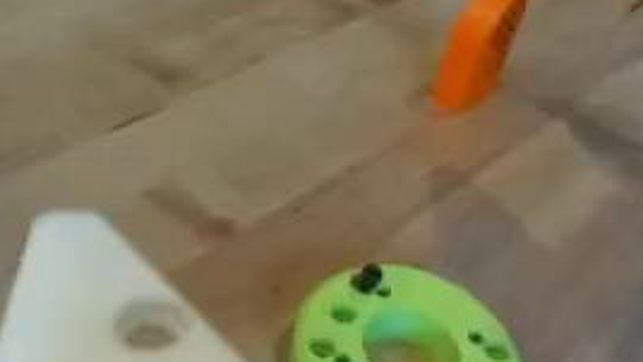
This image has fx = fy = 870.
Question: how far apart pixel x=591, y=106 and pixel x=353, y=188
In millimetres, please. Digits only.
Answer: 183

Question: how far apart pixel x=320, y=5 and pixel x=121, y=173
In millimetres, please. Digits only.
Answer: 214

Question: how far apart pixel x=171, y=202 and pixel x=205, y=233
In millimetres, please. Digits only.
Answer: 24

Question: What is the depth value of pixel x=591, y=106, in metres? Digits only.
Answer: 0.538

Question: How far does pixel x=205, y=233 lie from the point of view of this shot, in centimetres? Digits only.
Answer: 39.5

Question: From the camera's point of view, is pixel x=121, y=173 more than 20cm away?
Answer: Yes

